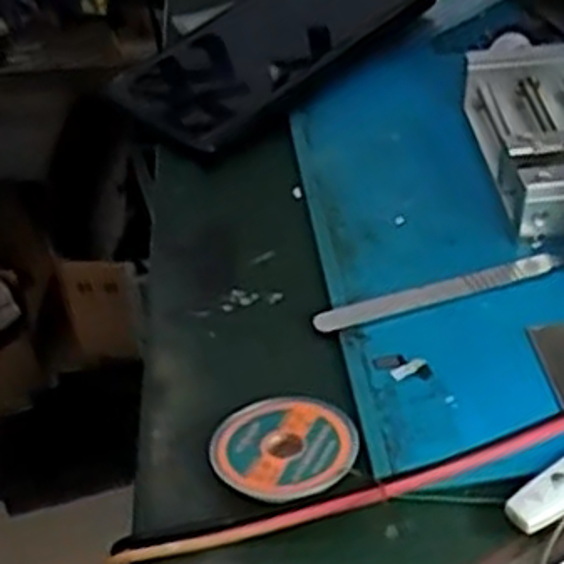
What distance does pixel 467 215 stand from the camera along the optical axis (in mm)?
415

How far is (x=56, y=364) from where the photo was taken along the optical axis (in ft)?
4.27

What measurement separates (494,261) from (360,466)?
12.1 centimetres

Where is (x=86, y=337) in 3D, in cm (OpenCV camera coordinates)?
(-24.2, 6.9, 127.8)

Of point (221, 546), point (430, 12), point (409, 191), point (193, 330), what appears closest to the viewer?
point (221, 546)

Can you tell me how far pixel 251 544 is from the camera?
1.004 ft

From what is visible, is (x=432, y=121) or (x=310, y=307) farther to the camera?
(x=432, y=121)

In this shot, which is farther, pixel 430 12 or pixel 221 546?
pixel 430 12

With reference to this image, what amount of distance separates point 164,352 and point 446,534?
121 millimetres

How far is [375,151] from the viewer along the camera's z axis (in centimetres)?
45.2

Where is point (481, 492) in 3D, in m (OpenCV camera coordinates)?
(0.063, 0.067, 0.323)

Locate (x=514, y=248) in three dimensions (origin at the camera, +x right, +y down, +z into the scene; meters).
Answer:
(0.091, -0.013, 0.399)

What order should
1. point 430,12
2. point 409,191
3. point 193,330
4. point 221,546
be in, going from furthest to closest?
point 430,12
point 409,191
point 193,330
point 221,546

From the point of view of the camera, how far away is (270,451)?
32.3 cm

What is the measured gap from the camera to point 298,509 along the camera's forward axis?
30.2 centimetres

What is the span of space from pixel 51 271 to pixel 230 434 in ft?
3.29

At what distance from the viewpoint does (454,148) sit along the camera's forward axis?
0.45m

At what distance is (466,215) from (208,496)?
0.17 metres

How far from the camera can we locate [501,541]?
0.31 m

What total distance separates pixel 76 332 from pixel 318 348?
3.136 feet

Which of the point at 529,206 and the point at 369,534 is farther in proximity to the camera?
the point at 529,206

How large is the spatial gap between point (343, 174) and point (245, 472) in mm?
169

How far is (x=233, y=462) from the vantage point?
320mm
